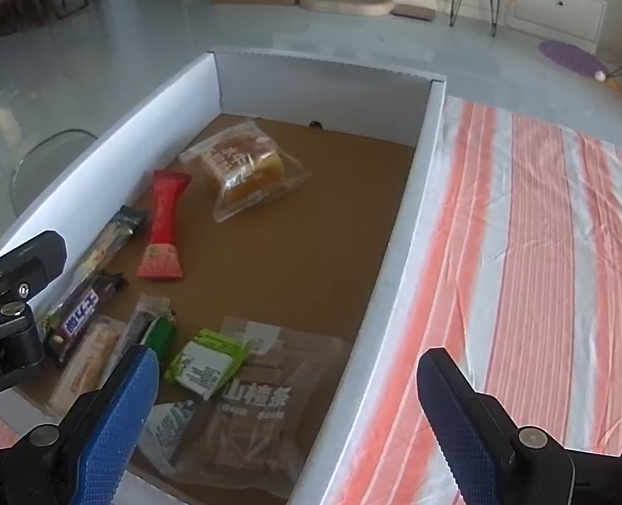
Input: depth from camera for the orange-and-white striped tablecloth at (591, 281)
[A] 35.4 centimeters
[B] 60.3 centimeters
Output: [A] 35.4 centimeters
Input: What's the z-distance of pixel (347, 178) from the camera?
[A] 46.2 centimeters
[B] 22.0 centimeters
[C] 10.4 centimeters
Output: [A] 46.2 centimeters
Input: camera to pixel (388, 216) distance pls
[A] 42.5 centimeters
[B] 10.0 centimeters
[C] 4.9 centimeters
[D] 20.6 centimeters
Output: [A] 42.5 centimeters
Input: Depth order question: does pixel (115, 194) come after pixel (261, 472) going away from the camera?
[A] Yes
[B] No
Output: [A] Yes
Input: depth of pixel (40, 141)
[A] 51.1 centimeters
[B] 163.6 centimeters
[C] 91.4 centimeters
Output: [B] 163.6 centimeters
